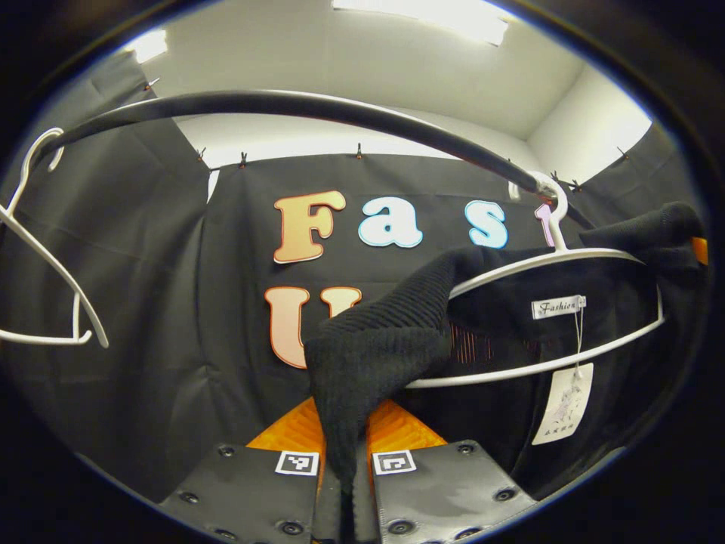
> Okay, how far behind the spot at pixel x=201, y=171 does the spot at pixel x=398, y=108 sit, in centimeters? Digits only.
100.5
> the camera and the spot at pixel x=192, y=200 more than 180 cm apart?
No.
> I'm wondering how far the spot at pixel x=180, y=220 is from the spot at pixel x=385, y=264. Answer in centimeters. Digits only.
82.5
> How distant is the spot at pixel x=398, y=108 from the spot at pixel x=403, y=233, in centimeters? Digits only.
195.4
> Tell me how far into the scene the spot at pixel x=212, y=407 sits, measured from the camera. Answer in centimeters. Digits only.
63.4
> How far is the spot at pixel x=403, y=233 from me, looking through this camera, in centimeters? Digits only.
90.5
